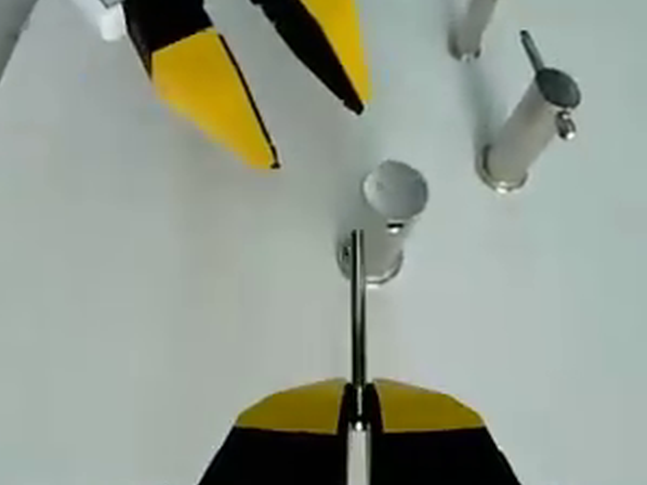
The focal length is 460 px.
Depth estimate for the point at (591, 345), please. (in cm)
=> 17.3 centimeters, roughly.
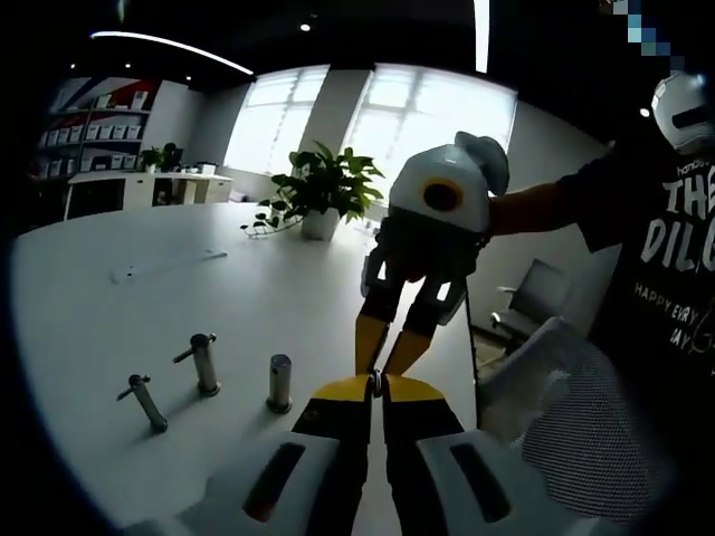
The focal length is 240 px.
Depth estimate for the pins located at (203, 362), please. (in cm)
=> 15.6 centimeters, roughly.
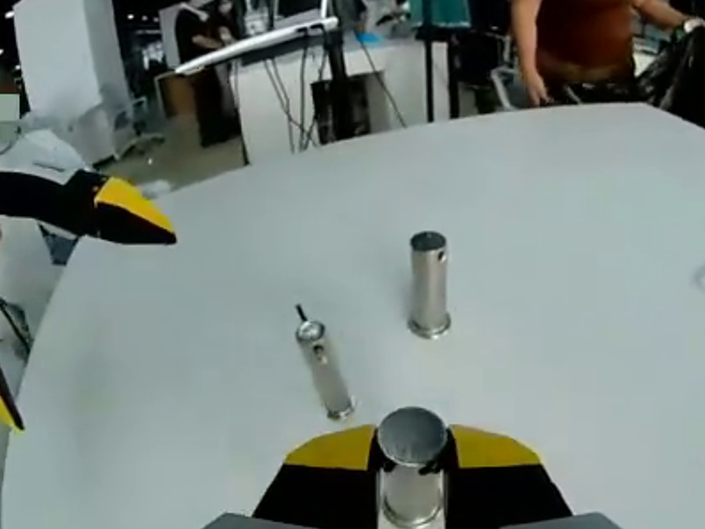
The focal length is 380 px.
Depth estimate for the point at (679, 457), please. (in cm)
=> 11.9 centimeters, roughly.
